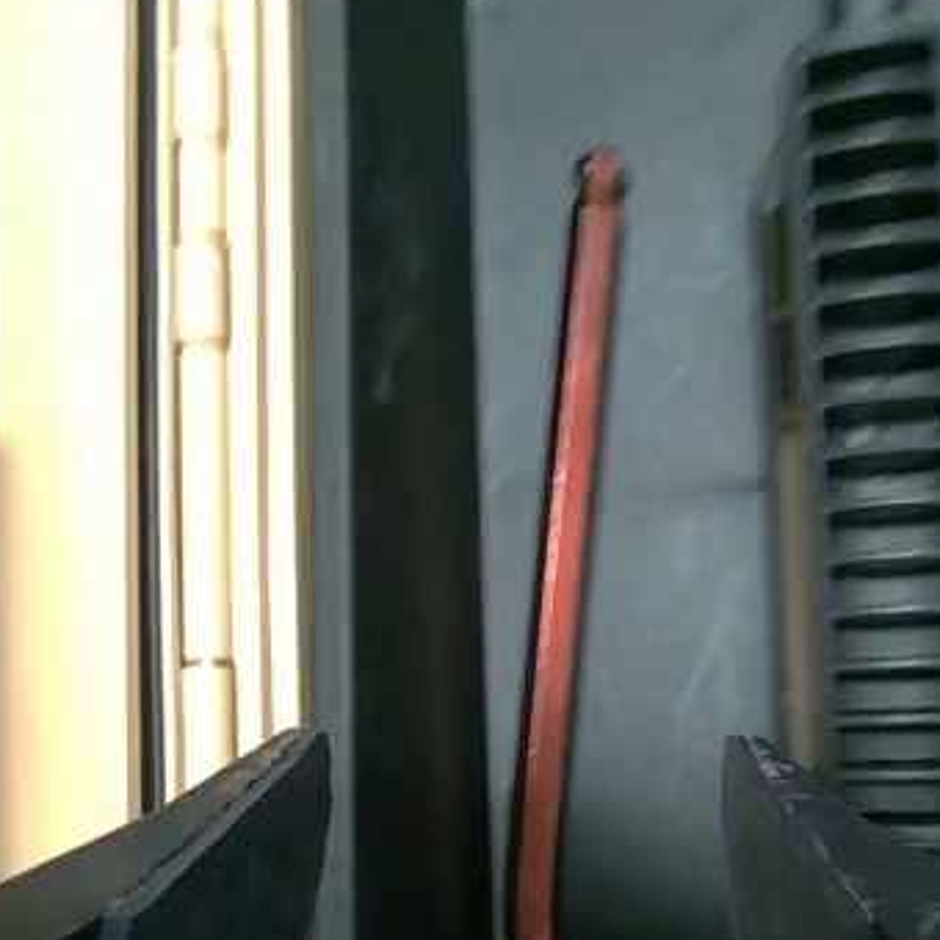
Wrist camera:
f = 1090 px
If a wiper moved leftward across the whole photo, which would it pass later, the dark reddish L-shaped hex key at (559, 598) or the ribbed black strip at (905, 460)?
the dark reddish L-shaped hex key
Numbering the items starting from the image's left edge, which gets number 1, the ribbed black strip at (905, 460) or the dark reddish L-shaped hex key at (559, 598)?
the dark reddish L-shaped hex key
